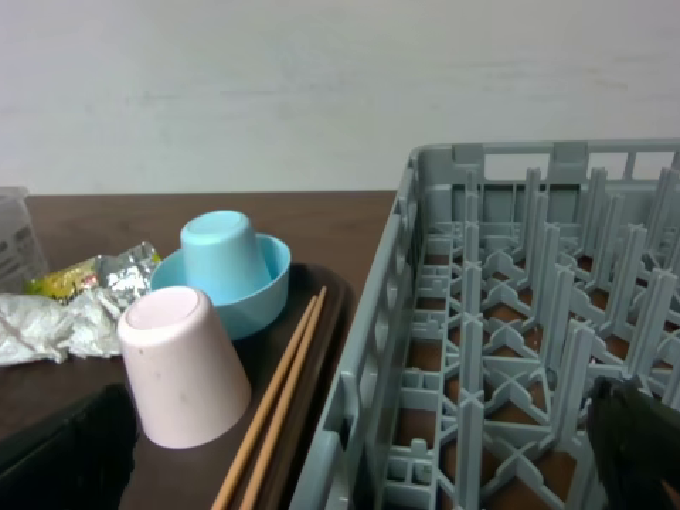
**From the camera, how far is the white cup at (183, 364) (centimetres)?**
Roughly 26.7 cm.

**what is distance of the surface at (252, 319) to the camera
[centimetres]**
36.4 cm from the camera.

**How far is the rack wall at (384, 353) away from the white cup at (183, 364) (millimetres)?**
Around 116 mm.

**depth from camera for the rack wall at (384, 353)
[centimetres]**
The rack wall at (384, 353) sits about 26.0 cm away.

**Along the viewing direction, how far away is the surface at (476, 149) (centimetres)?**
It's about 42.9 cm away.

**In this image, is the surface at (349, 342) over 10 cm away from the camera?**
Yes

